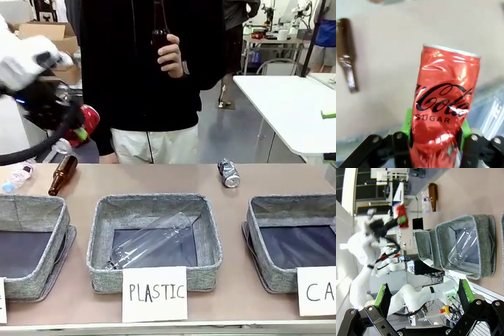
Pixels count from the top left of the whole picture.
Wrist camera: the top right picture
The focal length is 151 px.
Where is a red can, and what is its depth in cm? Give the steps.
Location: (445, 104)
Edges: (413, 105), (467, 113)
Apparent span = sqrt((467 - 413)**2 + (113 - 105)**2) = 55 px
Physical span ~ 4.4 cm
Depth = focal length * physical span / apparent span = 151 * 4.4 / 55 = 12.1 cm
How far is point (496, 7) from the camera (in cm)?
46.7
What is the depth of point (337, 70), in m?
0.360
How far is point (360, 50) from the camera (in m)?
0.374
